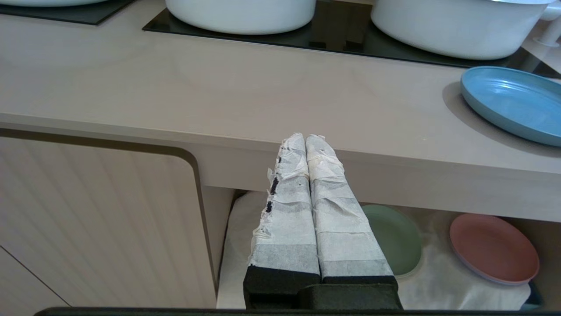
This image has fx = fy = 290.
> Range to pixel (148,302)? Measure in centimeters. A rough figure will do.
66
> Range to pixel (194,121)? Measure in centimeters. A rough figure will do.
33
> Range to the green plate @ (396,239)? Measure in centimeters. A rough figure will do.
75
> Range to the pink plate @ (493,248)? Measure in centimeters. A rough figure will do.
74
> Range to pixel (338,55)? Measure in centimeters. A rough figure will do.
53
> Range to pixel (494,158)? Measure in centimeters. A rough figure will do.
35
